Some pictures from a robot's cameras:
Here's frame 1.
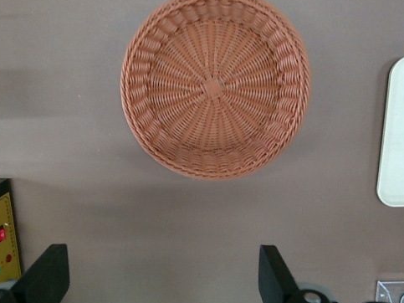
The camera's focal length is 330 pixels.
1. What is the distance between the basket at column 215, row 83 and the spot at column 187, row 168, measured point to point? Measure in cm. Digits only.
14.8
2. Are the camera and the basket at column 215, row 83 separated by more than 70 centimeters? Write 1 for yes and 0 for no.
0
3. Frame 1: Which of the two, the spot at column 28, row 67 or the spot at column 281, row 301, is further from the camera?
spot at column 28, row 67
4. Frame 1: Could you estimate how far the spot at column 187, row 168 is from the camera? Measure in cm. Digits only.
53.7
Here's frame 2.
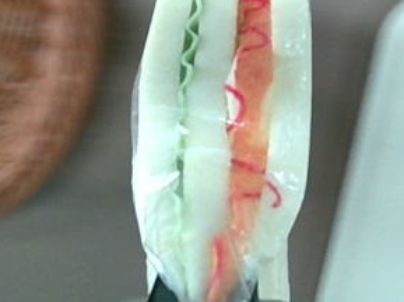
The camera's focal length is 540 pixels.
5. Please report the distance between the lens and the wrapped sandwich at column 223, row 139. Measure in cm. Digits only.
14.6
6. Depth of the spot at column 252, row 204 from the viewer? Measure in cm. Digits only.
14.0
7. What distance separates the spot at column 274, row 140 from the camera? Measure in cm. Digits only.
14.5
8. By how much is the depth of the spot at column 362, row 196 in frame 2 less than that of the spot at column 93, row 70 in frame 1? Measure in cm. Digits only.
21.0
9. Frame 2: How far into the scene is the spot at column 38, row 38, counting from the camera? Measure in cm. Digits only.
30.1
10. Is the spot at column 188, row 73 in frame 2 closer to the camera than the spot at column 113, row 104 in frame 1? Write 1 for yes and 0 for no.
1
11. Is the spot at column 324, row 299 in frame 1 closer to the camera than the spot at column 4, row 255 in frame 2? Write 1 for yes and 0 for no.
1
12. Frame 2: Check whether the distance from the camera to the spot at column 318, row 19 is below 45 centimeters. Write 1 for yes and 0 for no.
1
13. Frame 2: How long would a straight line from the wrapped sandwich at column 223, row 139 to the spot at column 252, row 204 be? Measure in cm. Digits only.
1.9
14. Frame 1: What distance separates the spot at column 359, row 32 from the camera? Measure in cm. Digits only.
53.7
